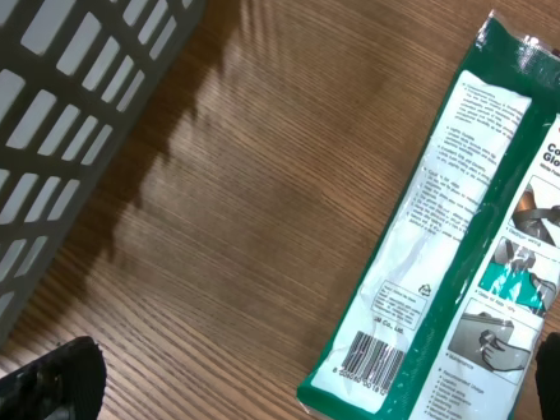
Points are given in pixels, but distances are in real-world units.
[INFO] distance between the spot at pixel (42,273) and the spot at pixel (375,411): 0.236 meters
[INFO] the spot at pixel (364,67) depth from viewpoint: 0.293 meters
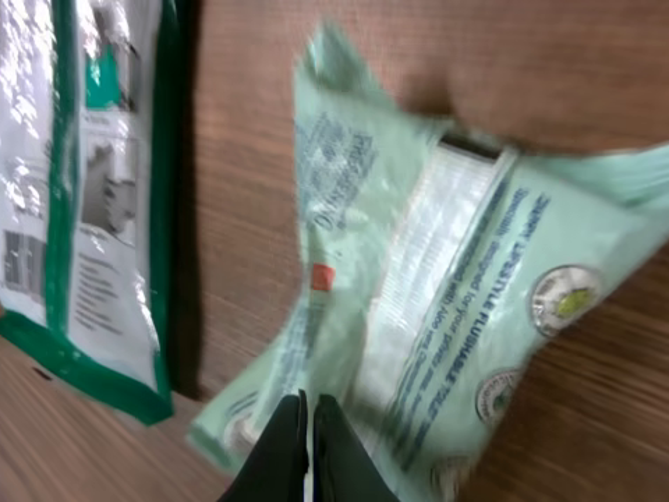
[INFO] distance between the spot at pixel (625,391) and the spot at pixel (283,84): 0.120 meters
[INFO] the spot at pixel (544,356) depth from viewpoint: 0.111 meters
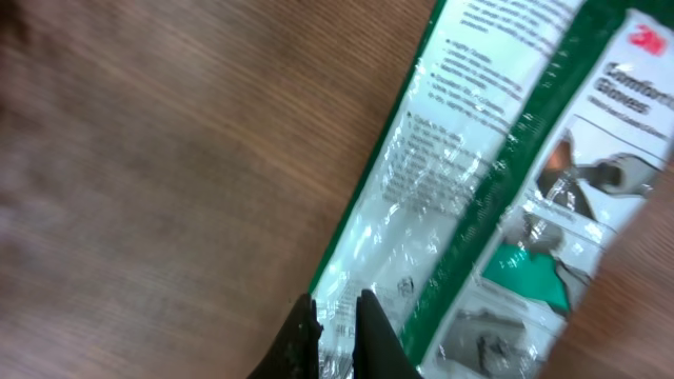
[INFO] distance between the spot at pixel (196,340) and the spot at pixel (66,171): 0.101 meters
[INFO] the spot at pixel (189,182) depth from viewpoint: 0.157 meters
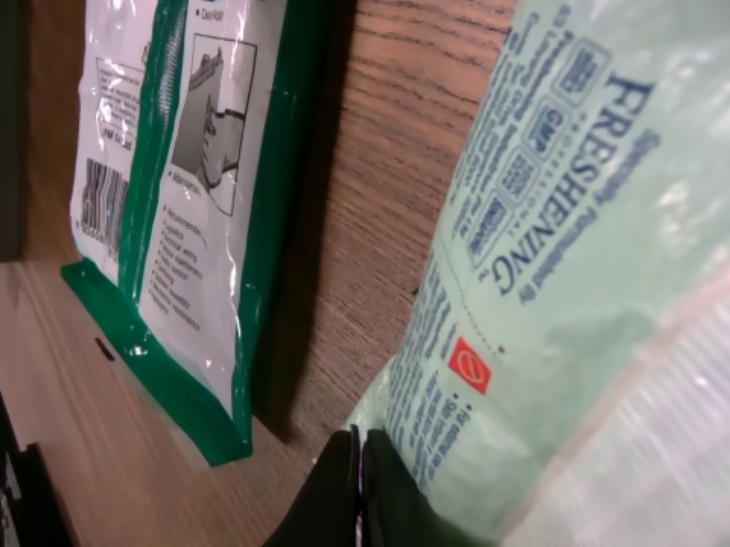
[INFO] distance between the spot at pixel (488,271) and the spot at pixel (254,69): 0.070 meters
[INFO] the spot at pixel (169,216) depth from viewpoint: 0.153 meters
